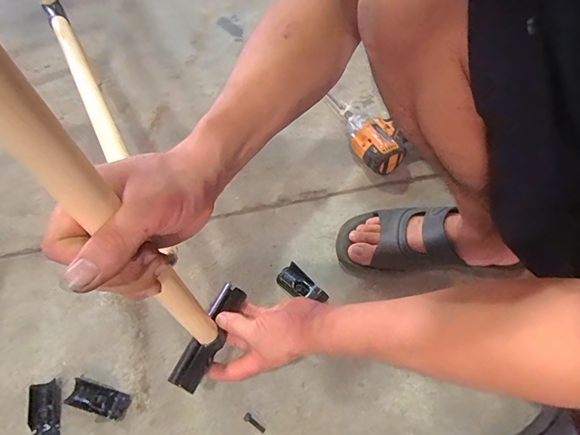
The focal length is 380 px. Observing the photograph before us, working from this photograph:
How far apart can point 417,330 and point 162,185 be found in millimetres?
243

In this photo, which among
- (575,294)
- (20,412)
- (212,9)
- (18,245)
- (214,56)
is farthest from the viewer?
(212,9)

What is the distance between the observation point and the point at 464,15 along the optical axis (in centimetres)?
24.3

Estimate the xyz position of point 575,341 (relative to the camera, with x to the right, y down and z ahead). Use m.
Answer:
(0.185, 0.081, 0.244)

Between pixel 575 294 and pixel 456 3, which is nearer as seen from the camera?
pixel 456 3

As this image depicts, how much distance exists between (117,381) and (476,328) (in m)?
0.459

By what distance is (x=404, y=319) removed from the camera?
34.5cm

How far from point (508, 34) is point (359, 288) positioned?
39.5 cm

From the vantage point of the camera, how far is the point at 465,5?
0.783ft

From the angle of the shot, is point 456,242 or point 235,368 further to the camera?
point 456,242

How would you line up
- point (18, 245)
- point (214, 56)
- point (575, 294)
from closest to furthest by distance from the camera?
point (575, 294), point (18, 245), point (214, 56)

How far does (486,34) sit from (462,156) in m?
0.102

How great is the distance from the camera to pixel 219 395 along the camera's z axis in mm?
495

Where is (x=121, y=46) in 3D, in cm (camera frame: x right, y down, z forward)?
(-41.0, -41.7, 91.6)

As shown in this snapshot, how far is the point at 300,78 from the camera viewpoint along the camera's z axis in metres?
0.341

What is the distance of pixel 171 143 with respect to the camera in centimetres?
76.0

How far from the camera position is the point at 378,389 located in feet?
1.613

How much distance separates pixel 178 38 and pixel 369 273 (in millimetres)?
764

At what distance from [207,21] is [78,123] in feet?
1.463

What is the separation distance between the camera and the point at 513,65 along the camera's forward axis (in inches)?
10.32

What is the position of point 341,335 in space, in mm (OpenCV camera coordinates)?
(51, 117, 374)

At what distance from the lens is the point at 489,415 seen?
1.543 ft

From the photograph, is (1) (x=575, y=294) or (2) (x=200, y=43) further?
(2) (x=200, y=43)
